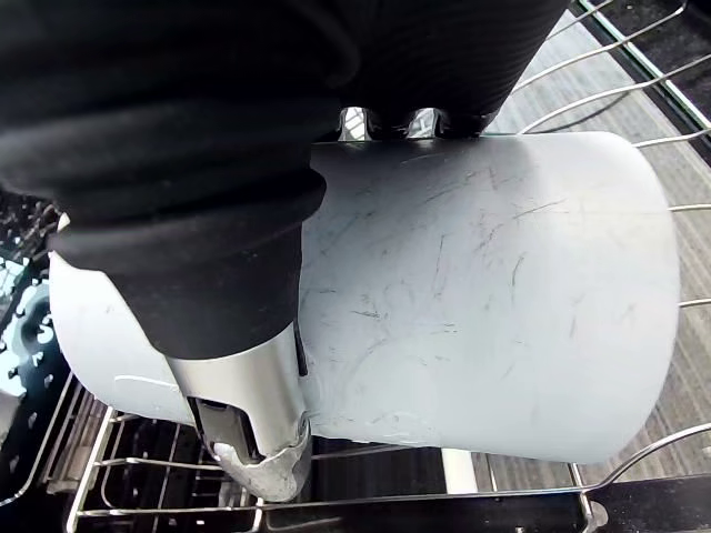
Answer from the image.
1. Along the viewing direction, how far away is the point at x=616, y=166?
approximately 0.08 meters
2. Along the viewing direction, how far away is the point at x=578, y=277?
approximately 0.07 meters
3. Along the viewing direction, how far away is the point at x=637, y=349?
approximately 0.07 meters
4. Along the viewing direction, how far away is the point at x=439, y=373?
approximately 0.07 meters
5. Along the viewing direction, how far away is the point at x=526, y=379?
approximately 0.07 meters
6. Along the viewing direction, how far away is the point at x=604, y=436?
approximately 0.08 meters
